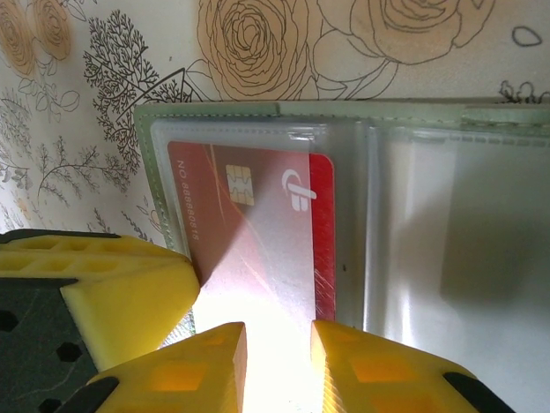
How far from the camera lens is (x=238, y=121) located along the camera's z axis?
0.316ft

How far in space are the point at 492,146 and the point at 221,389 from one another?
0.067 m

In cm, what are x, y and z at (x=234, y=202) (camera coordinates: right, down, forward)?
(-1.2, -0.1, 10.2)

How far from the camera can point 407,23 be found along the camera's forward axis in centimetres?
6.7

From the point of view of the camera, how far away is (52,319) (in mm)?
89

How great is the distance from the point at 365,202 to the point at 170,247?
94mm

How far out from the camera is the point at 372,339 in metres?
0.077

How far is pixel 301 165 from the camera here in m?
0.085

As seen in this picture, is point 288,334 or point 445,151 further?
point 288,334

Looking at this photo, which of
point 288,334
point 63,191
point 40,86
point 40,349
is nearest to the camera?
point 40,349

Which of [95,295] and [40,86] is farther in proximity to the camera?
[40,86]

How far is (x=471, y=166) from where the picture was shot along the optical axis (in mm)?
68

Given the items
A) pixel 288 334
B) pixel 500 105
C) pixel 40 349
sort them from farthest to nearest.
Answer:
pixel 288 334, pixel 40 349, pixel 500 105

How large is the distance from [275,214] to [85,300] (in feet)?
0.180

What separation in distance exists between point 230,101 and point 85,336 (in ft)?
0.250

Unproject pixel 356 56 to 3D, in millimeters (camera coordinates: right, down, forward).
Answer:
(18, -33, 75)

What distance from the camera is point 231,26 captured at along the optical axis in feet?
0.298

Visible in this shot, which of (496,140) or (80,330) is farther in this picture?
(80,330)

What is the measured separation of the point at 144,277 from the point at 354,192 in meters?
0.067

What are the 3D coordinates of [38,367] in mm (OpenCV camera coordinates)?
(-63, 43, 91)

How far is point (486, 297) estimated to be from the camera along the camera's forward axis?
0.074 metres

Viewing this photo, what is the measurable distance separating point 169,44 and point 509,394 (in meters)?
0.132

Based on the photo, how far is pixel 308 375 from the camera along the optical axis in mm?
114
